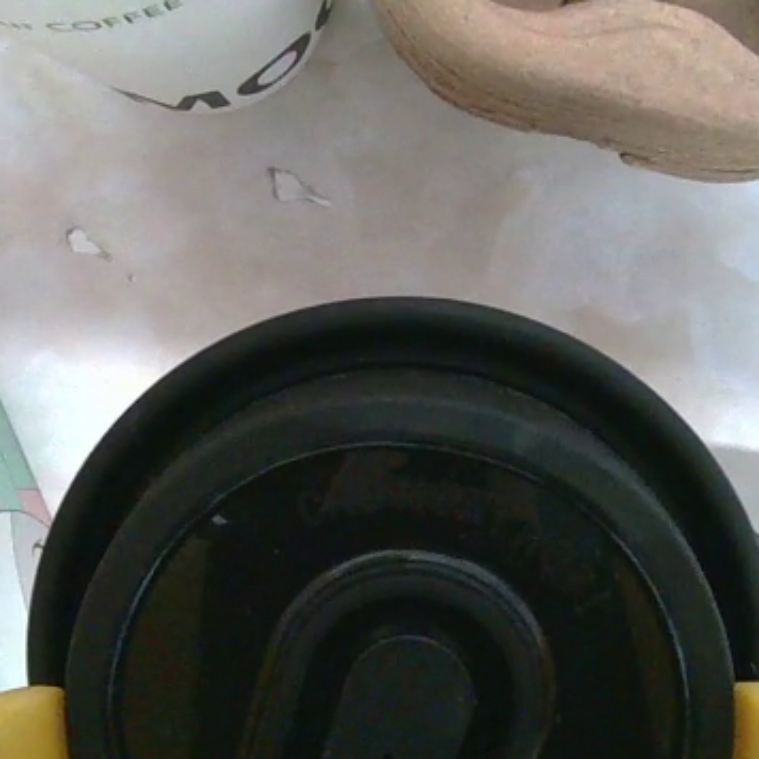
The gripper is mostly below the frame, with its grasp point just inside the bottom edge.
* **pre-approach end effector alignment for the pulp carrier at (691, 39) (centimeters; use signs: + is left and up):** (-4.4, 6.8)
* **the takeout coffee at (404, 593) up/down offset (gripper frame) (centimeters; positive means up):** 2.0
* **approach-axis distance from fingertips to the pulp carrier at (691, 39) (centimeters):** 6.6
